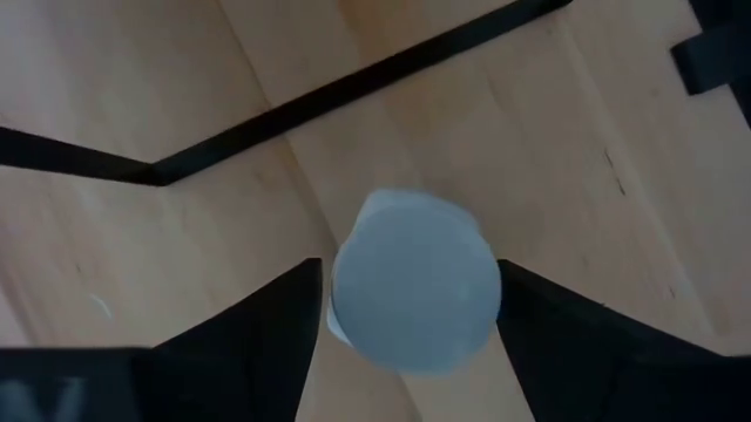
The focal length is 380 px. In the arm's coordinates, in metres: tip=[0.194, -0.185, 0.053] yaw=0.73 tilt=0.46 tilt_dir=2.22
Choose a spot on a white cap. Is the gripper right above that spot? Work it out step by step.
White cap: at (413, 281)
Going straight down, the gripper lands at: (413, 280)
Error right in the picture ≈ -0.003 m
Error up in the picture ≈ 0.001 m
Picture right, in the arm's axes = (cos(yaw), sin(yaw)) = (cos(0.73), sin(0.73)) = (0.745, 0.667)
Picture up, in the arm's axes = (-sin(yaw), cos(yaw)) = (-0.667, 0.745)
Move = error right × picture right + error up × picture up = -0.003 × (0.745, 0.667) + 0.001 × (-0.667, 0.745) = (-0.003, -0.001) m
Target = tip + move = (0.194, -0.185) + (-0.003, -0.001) = (0.191, -0.186) m
Distance to move = √((-0.003)² + (-0.001)²) = 0.003 m
Lined up (within 0.02 m)? 0.003 < 0.02, so yes
